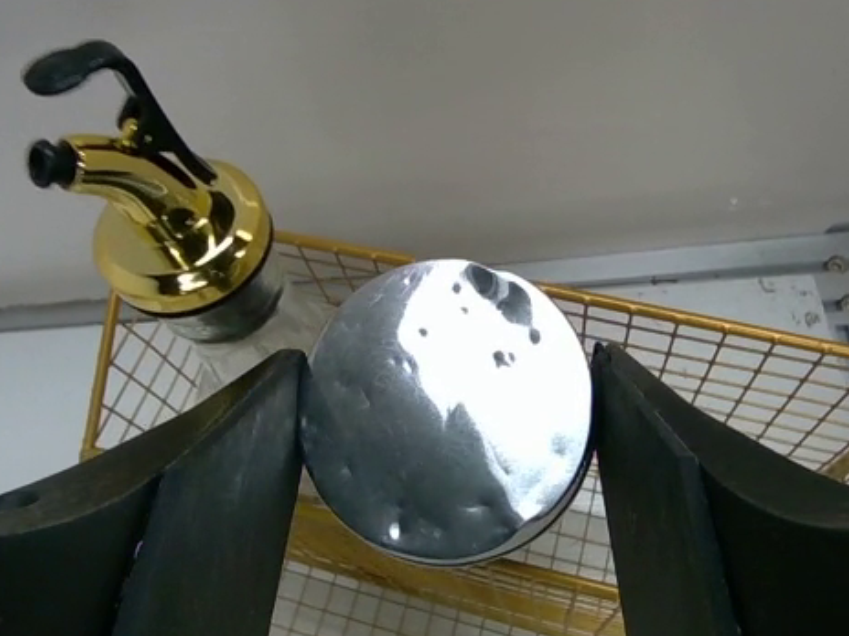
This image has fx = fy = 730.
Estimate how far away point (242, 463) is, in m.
0.108
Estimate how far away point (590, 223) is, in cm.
48.9
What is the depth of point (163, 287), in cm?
14.4
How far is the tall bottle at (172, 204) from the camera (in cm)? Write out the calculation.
Actual size ≈ 3.3 cm
Edge pixels: (95, 262), (227, 164)
Apparent size = √((227 − 95)² + (262 − 164)²) = 164 px
Depth = focal length × actual size / apparent size = 730 × 3.3 / 164 = 14.7 cm
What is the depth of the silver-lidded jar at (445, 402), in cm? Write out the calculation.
Actual size ≈ 5.2 cm
Edge pixels: (445, 260), (445, 563)
Apparent size = 563 − 260 = 303 px
Depth = focal length × actual size / apparent size = 730 × 5.2 / 303 = 12.5 cm
